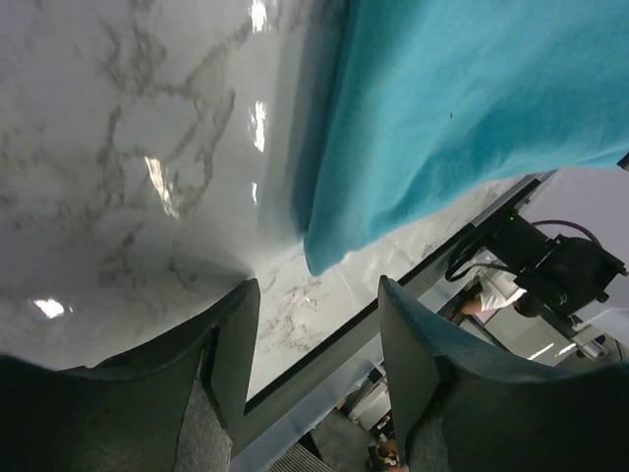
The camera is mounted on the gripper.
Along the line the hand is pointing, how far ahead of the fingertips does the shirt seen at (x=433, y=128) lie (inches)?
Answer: Approx. 1.3 in.
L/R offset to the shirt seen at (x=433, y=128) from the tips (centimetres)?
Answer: Right by 4.1 cm.
